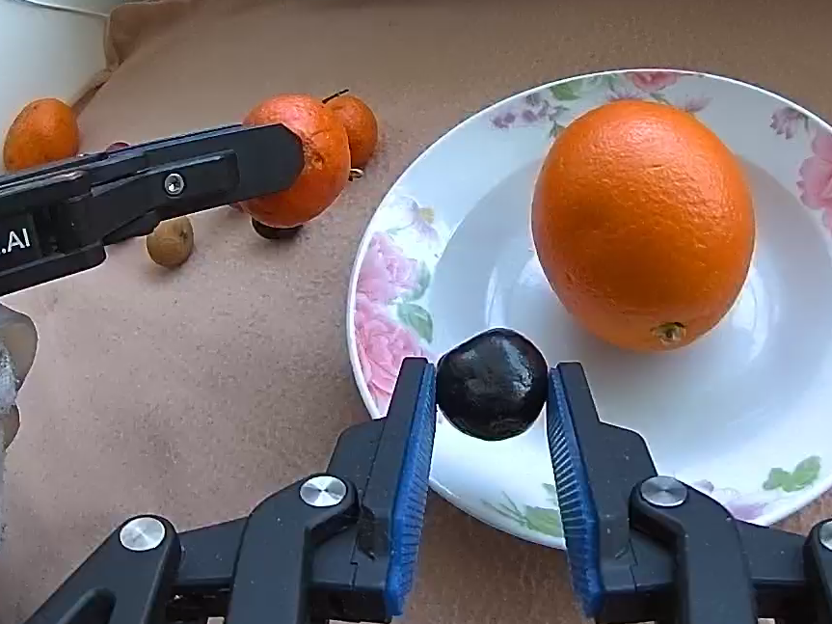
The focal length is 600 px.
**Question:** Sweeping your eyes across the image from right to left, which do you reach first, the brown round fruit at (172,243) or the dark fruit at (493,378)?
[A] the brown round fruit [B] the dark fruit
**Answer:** B

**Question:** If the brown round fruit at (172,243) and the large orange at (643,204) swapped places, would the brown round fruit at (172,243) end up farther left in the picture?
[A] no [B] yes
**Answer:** A

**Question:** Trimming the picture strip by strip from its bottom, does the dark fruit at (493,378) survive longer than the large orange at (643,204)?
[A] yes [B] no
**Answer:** B

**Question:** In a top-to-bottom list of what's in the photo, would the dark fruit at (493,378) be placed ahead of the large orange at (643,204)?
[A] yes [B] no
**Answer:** B

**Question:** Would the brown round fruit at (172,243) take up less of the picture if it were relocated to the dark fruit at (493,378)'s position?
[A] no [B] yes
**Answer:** A

